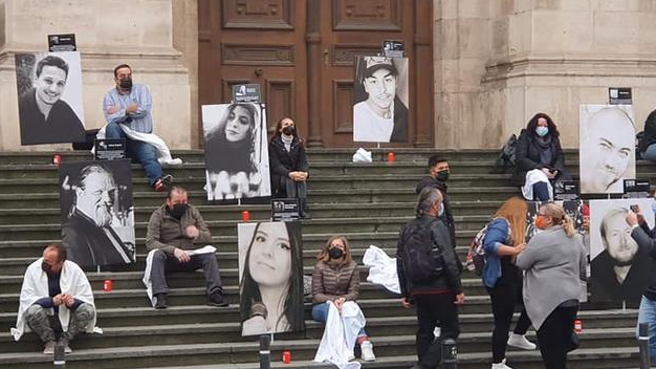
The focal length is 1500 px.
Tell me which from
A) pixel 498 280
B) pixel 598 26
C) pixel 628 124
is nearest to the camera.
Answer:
pixel 498 280

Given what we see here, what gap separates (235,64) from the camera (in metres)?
21.7

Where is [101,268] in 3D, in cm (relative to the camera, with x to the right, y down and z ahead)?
(-235, 87, 1555)

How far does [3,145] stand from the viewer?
19540 millimetres

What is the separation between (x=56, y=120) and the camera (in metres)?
17.6

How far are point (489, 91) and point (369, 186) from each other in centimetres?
459

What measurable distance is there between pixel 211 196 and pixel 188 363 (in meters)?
3.01

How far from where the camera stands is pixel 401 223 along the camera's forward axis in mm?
17238

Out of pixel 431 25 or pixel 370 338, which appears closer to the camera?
pixel 370 338

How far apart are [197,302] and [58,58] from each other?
4.06m

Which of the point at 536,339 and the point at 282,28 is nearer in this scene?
the point at 536,339

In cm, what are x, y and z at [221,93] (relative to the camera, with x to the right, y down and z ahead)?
(-154, -131, 2173)

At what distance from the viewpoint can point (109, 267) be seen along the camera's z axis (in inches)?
612

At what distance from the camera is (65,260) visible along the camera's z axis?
1400cm

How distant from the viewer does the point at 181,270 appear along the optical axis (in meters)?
15.2

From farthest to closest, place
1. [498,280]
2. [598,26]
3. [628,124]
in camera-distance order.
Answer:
[598,26], [628,124], [498,280]

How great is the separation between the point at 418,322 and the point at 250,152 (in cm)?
399

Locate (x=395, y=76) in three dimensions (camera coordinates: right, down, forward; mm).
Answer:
(857, -1375, 19001)

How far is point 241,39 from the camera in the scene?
21766 mm

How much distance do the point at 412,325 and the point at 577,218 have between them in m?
2.20

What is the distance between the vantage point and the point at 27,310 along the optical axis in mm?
13854

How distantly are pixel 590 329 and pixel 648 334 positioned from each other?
11.3ft

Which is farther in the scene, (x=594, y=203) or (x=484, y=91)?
(x=484, y=91)
